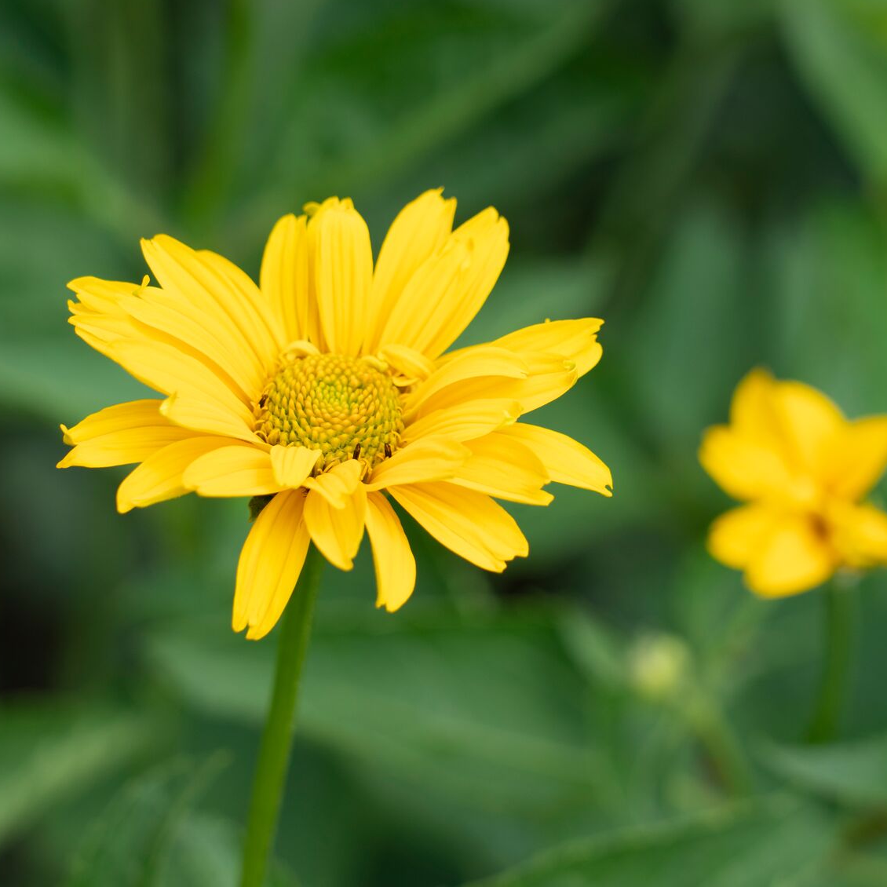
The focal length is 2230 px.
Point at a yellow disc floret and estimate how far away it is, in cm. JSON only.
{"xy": [332, 410], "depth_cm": 26.5}
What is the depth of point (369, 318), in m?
0.275
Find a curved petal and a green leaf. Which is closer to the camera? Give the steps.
Curved petal: pixel (407, 252), depth ≈ 27.5 cm
Green leaf: pixel (416, 699), depth ≈ 37.4 cm
Comparison: 27.5 < 37.4
Closer: curved petal
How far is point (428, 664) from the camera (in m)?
0.376
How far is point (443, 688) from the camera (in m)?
0.377
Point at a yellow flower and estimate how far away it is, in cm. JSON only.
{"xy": [335, 393], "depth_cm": 26.7}
